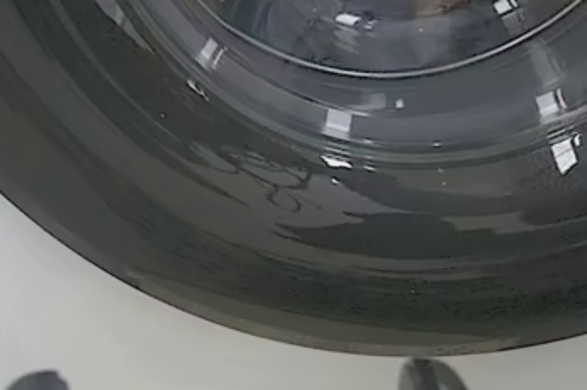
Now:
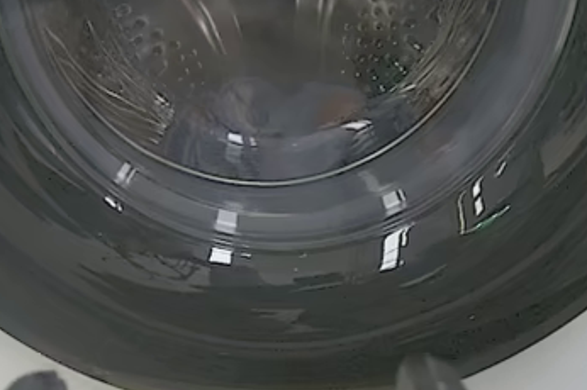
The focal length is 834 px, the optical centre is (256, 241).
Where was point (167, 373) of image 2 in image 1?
[221, 296]
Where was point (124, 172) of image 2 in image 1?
[210, 50]
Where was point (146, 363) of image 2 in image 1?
[199, 282]
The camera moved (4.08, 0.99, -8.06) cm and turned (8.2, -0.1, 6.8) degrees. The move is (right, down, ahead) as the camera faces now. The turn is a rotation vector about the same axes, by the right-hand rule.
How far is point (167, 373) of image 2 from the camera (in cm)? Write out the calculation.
In image 1: (221, 296)
Lens distortion: small
Corrected for the turn = (221, 296) rotated by (-8.2, 0.1, -6.8) degrees = (236, 421)
Shift in x = 236 − 167 = 69 px
Pixels from centre = 236 − 256 = -20 px
Depth = (focal length × move right − pixels from centre × move ahead) ÷ shift = (834 × 4.08 − (-20) × (-8.06)) ÷ 69 = (3402.72 − 161.2) ÷ 69 = 3241.52 ÷ 69 = 47.0 cm
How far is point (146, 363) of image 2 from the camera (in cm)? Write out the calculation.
In image 1: (199, 282)
Lens distortion: small
Corrected for the turn = (199, 282) rotated by (-8.2, 0.1, -6.8) degrees = (212, 410)
Shift in x = 212 − 146 = 66 px
Pixels from centre = 212 − 256 = -44 px
Depth = (focal length × move right − pixels from centre × move ahead) ÷ shift = (834 × 4.08 − (-44) × (-8.06)) ÷ 66 = (3402.72 − 354.64) ÷ 66 = 3048.08 ÷ 66 = 46.2 cm
